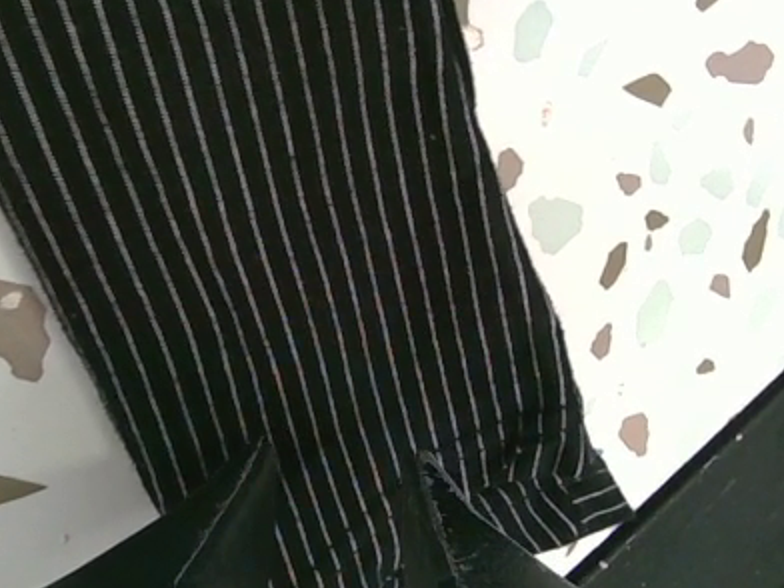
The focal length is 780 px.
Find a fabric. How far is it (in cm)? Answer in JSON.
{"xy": [197, 63], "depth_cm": 13.5}
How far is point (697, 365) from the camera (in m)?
0.26
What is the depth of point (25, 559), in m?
0.15
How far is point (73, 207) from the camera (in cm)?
13.2
